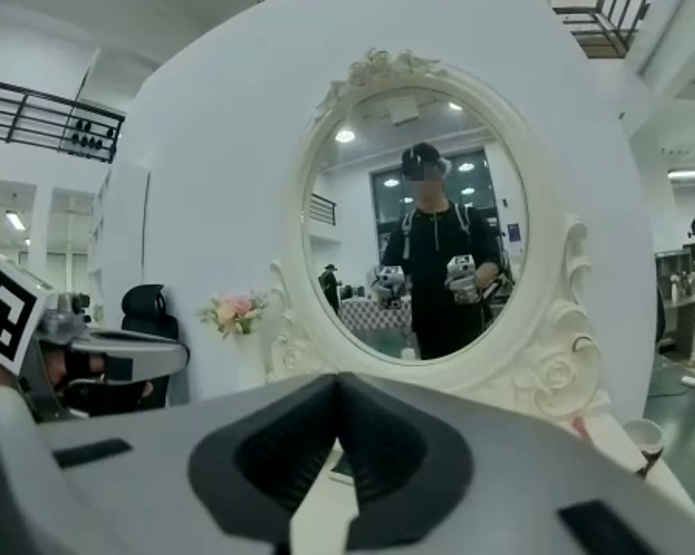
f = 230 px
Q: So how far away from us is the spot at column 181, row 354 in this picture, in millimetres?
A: 174 mm or so.
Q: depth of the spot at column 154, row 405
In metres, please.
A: Roughly 0.753 m from the viewpoint.
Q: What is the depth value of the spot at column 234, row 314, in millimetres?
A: Estimated at 499 mm.
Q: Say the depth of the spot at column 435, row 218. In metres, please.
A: About 0.429 m from the camera.
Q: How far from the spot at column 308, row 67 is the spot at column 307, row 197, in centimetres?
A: Around 41.1 cm.
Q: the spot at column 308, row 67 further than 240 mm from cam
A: yep
